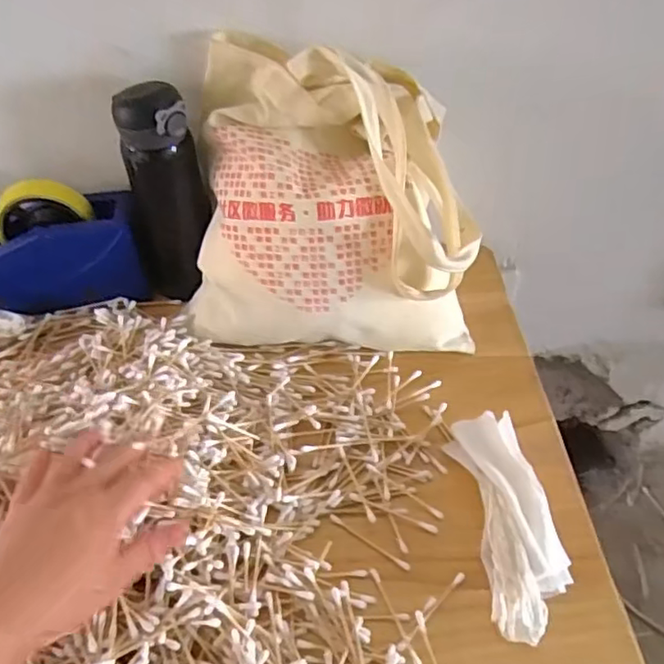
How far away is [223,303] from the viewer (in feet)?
1.909

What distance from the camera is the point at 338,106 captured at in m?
0.552

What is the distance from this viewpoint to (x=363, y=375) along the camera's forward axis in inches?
22.52

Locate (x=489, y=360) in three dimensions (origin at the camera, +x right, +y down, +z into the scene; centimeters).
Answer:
(14.8, 2.7, 58.8)

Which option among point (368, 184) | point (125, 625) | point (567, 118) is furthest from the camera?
point (567, 118)

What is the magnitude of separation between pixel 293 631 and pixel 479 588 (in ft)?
0.450

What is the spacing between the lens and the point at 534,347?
2.879ft

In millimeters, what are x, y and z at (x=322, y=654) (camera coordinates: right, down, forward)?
(-6, 217, 420)

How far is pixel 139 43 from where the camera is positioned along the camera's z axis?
1.820 ft

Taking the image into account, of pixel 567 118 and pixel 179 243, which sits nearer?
pixel 179 243

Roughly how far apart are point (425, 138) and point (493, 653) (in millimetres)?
396

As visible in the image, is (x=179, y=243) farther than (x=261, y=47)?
Yes

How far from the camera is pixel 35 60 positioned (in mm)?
559

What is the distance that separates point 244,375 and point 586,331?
0.515 meters

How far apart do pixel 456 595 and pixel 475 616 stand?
0.019 m

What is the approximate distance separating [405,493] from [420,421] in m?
0.079

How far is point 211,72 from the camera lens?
1.759ft

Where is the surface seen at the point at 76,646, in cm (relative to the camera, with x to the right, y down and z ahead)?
(-16.3, 20.1, 40.0)

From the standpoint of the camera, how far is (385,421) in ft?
1.783

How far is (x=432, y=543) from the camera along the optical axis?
1.570 feet

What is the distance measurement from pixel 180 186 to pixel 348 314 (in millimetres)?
195

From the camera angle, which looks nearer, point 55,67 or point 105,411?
point 105,411

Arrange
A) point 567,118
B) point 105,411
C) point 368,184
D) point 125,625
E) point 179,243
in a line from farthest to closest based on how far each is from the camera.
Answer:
point 567,118
point 179,243
point 368,184
point 105,411
point 125,625
